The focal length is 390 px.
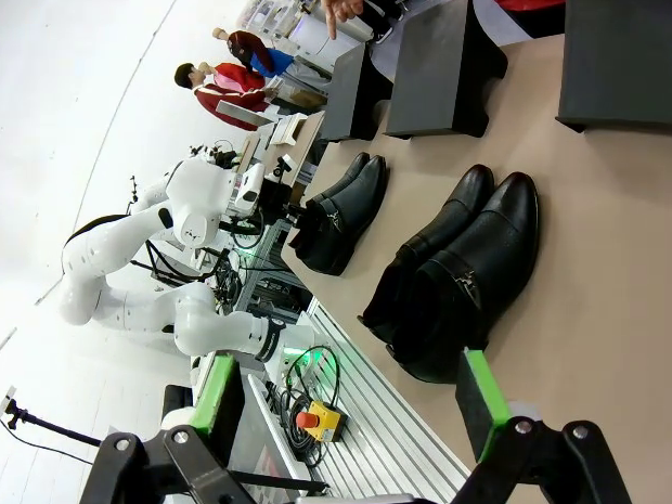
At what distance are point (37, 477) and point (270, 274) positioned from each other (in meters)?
1.997

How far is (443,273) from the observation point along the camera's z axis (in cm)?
41.0

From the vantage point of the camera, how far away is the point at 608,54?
293 mm

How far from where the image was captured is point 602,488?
0.072 metres

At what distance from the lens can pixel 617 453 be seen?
0.244 meters

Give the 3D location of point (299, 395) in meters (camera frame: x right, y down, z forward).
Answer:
(-0.099, 0.390, 1.021)

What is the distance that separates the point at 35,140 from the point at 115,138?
97.9 cm

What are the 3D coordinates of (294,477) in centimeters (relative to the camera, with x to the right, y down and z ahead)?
(-10.0, 53.8, 82.9)

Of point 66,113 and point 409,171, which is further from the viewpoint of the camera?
point 66,113

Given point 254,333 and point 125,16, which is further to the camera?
point 125,16

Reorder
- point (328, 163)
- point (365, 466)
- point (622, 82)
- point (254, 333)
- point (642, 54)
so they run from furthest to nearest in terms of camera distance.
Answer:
point (328, 163) → point (254, 333) → point (365, 466) → point (622, 82) → point (642, 54)

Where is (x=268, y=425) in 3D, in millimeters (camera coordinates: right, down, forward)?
(-197, 502, 1053)

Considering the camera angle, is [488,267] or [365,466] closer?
[488,267]

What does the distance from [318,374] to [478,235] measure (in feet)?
2.388

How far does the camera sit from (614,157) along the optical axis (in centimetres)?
34.7

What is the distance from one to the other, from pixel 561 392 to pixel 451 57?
0.500 meters

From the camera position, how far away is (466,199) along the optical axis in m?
0.492

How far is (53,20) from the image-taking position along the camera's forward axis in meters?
3.040

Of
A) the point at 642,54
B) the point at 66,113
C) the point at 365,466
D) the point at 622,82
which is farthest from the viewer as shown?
the point at 66,113

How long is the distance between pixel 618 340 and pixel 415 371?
0.222 meters

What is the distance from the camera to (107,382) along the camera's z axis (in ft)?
9.210

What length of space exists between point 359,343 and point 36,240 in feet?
14.224

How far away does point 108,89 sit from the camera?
3552 mm
